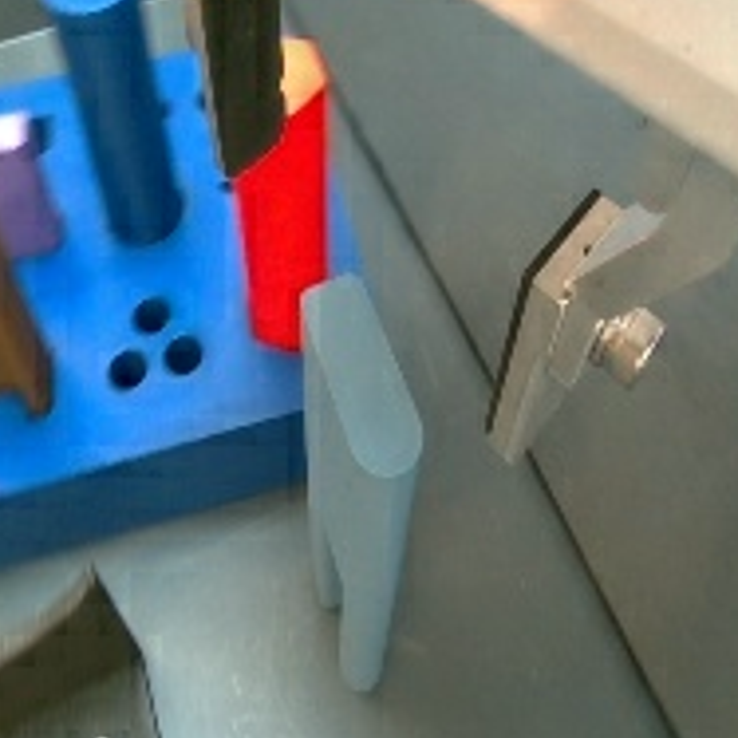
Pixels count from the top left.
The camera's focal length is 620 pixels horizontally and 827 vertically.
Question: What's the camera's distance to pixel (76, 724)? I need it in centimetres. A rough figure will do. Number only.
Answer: 25

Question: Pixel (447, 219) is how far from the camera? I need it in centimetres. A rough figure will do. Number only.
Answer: 38

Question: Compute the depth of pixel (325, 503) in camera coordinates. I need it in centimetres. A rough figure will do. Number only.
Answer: 21

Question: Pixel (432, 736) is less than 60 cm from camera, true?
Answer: Yes

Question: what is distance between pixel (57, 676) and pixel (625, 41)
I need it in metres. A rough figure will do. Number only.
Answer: 0.26

